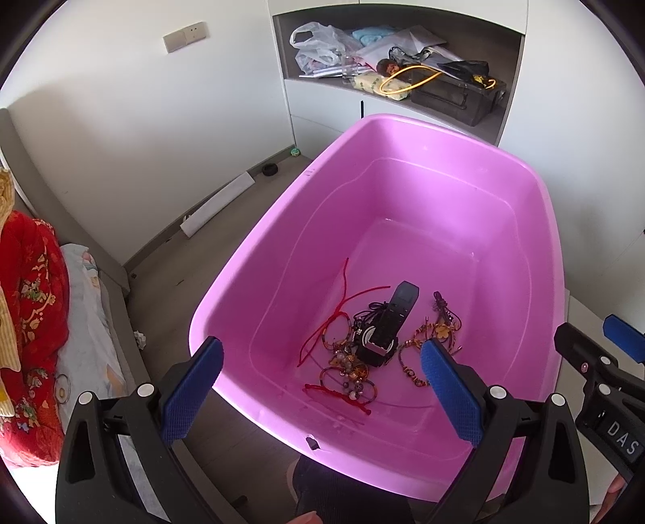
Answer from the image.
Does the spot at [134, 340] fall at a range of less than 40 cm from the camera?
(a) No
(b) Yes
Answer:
(a) No
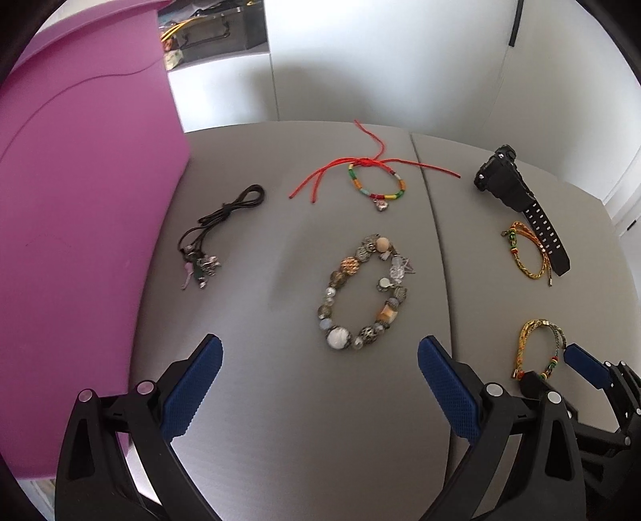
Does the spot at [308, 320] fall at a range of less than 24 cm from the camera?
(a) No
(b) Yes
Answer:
(b) Yes
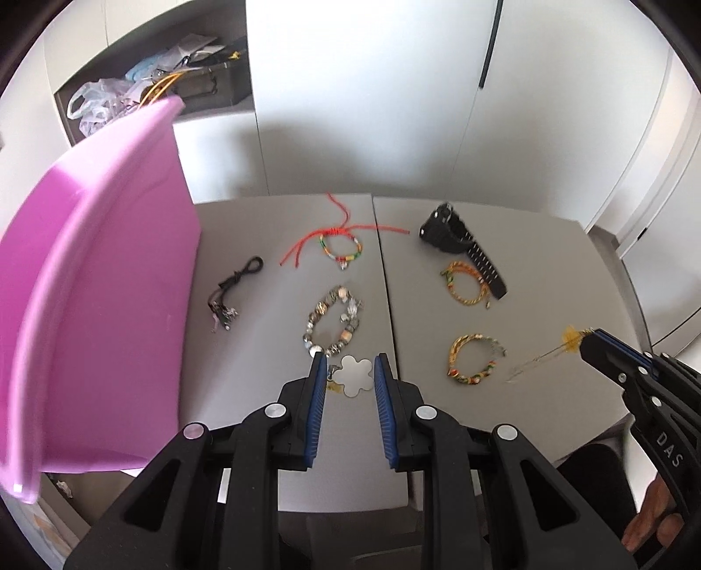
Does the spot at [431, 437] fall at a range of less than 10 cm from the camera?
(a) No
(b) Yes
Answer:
(b) Yes
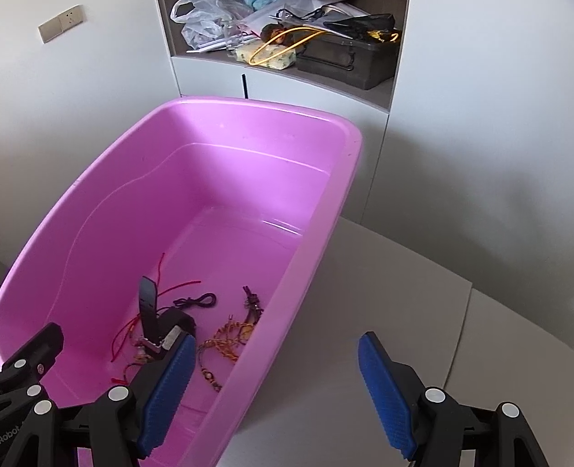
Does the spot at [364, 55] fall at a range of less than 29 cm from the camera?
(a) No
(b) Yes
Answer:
(a) No
